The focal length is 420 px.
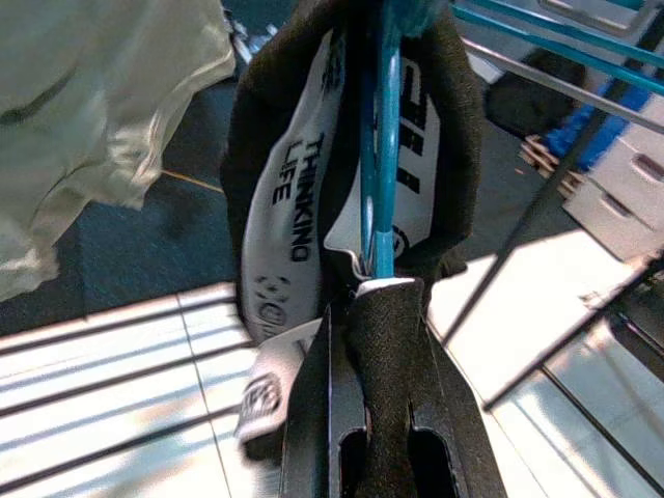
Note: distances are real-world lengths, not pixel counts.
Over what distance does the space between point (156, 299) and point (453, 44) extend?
3.034 feet

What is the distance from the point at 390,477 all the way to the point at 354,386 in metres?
0.015

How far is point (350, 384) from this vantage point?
0.234 ft

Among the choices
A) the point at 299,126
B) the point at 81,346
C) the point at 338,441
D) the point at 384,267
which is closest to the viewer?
the point at 338,441

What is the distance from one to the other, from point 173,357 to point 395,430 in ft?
2.845

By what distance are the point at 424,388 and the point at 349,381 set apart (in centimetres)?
1.3

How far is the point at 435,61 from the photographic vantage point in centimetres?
10.8

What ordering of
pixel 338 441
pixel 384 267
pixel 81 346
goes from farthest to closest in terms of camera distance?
1. pixel 81 346
2. pixel 384 267
3. pixel 338 441

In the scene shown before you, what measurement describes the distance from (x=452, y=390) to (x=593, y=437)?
1.093 metres

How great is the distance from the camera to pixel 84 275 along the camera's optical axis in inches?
35.81

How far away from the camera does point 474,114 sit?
109mm

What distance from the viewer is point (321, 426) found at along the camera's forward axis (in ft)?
0.219

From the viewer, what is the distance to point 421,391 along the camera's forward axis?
2.79 inches

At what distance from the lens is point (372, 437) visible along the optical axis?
0.066 metres

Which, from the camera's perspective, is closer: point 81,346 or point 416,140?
point 416,140

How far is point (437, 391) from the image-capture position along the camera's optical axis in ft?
0.233

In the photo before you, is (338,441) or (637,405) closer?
(338,441)

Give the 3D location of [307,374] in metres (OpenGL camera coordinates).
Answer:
(-0.005, -0.024, -0.076)

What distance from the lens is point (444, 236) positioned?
12.5 centimetres

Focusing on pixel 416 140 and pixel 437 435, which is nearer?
pixel 437 435

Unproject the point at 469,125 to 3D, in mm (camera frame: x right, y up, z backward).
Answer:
(36, 30, -110)

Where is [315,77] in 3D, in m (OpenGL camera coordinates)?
(-0.006, 0.057, -0.147)
